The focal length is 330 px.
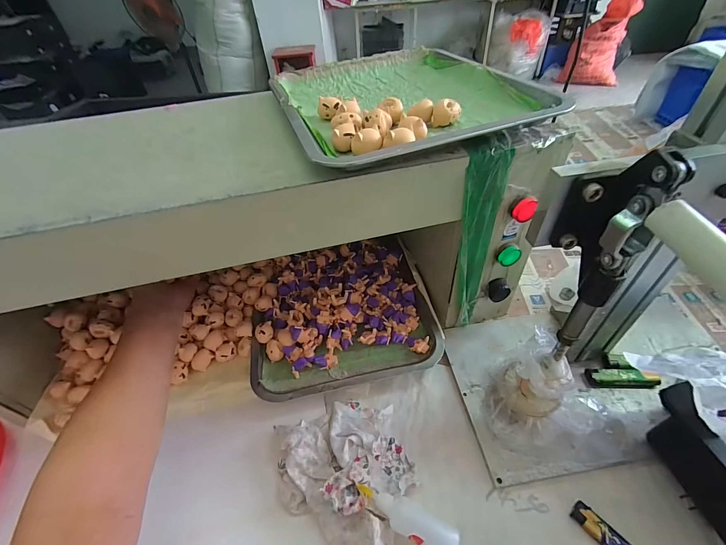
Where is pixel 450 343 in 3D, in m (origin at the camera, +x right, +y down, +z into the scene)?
(0.126, 0.103, 0.470)

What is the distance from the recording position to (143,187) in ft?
0.96

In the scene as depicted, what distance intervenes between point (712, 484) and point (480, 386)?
20.9 centimetres

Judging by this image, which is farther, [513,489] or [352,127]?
[513,489]

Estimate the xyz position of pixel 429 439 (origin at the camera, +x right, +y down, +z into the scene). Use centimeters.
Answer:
(8.0, 20.1, 39.3)

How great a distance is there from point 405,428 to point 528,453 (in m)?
0.14

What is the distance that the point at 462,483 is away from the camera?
14.12 inches

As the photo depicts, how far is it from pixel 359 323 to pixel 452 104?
0.974 ft

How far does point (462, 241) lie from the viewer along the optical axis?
362 millimetres

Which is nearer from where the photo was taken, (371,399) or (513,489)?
(513,489)

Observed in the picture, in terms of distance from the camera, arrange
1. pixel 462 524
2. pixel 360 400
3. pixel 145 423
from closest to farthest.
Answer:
pixel 145 423, pixel 462 524, pixel 360 400

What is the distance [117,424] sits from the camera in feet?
0.93

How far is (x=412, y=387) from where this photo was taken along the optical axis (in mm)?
439

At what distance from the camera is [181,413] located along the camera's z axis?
42.3 cm

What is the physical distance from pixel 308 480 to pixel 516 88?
0.49 metres

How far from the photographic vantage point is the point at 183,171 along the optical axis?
31.4cm

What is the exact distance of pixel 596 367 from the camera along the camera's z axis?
0.43 meters

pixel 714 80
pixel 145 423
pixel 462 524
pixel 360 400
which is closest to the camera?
pixel 714 80

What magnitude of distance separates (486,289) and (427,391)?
157 mm

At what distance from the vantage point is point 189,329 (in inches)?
18.39

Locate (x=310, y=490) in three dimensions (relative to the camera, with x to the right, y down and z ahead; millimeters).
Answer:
(-56, 233, 349)

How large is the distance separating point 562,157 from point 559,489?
1.131 ft

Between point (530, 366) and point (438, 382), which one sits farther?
point (438, 382)
